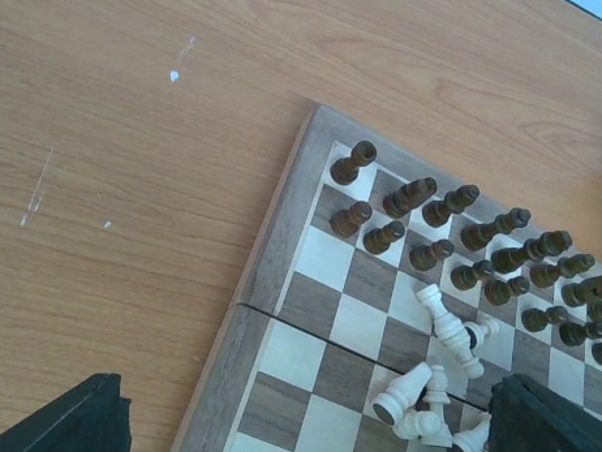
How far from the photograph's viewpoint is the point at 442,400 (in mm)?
275

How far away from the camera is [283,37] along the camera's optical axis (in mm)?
365

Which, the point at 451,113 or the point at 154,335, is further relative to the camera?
the point at 451,113

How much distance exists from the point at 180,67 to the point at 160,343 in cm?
17.3

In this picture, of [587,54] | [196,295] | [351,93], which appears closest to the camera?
[196,295]

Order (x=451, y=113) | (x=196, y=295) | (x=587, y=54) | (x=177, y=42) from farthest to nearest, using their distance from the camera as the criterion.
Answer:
(x=587, y=54) → (x=451, y=113) → (x=177, y=42) → (x=196, y=295)

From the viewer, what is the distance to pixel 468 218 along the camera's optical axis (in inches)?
13.53

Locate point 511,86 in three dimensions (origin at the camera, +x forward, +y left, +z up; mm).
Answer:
(451, -188, 125)

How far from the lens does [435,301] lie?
0.973 ft

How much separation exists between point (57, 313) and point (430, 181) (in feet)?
0.687

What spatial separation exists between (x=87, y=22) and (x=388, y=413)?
28.5 centimetres

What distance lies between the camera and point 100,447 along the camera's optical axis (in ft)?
0.288

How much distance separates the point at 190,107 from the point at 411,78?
184 mm

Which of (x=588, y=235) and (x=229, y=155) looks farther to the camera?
(x=588, y=235)

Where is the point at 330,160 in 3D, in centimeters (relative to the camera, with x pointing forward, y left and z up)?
(31.4, -1.8, 4.0)

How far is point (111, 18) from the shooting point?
31.6cm

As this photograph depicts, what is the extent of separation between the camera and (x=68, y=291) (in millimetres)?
254

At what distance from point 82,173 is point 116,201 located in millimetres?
23

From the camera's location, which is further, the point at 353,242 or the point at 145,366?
the point at 353,242

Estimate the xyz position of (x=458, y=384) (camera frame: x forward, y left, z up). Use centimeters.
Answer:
(29.6, -9.1, -9.2)

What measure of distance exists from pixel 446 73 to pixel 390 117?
8.3 cm

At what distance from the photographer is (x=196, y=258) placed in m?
0.286

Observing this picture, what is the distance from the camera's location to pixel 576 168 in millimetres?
450
